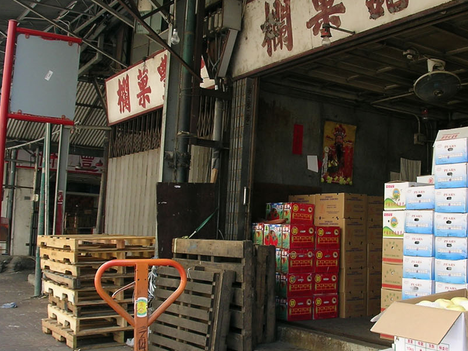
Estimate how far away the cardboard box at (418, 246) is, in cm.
576.6
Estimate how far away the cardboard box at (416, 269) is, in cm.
573.0
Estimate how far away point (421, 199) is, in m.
5.848
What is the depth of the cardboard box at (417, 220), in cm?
581.6
